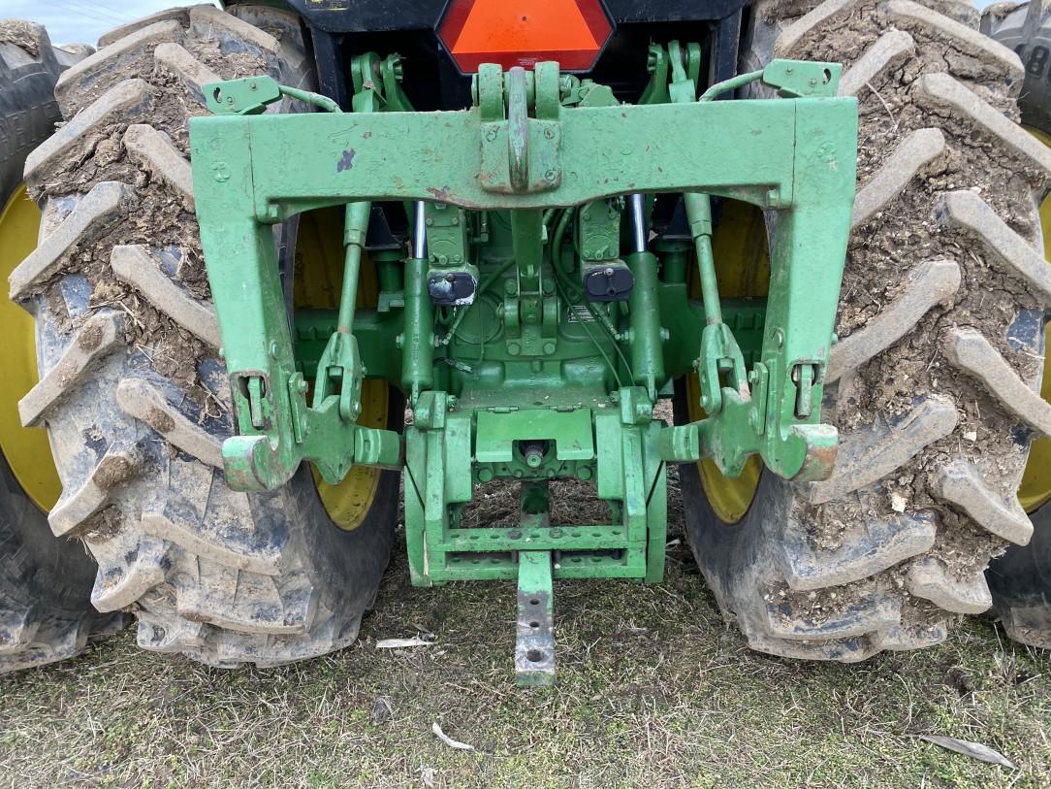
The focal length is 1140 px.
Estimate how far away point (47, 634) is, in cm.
295.0
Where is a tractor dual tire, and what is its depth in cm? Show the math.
Location: (174, 368)
Edges: (115, 32), (232, 663)
Size in pixels = √((232 − 115)² + (663 − 32)²) = 642 px
Real size ≈ 128.6 cm
Depth = focal length × real size ÷ size in pixels = 1140 × 128.6 ÷ 642 = 228.4 cm
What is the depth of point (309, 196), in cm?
197.0
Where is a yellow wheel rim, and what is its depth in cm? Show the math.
Location: (734, 282)
Edges: (724, 522), (740, 203)
Size in pixels = √((740 − 724)² + (522 − 203)²) = 319 px
Real size ≈ 83.7 cm
Depth = focal length × real size ÷ size in pixels = 1140 × 83.7 ÷ 319 = 299.1 cm
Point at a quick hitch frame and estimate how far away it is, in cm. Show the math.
Location: (511, 180)
Edges: (207, 243), (847, 227)
Size in pixels = √((847 − 207)² + (243 − 227)²) = 640 px
Real size ≈ 109.9 cm
Depth = focal length × real size ÷ size in pixels = 1140 × 109.9 ÷ 640 = 195.8 cm
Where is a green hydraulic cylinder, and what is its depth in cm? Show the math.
Location: (418, 315)
Edges: (414, 404), (421, 200)
Size in pixels = √((421 − 414)² + (404 − 200)²) = 204 px
Real size ≈ 46.6 cm
Depth = focal length × real size ÷ size in pixels = 1140 × 46.6 ÷ 204 = 260.4 cm
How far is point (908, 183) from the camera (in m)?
2.200
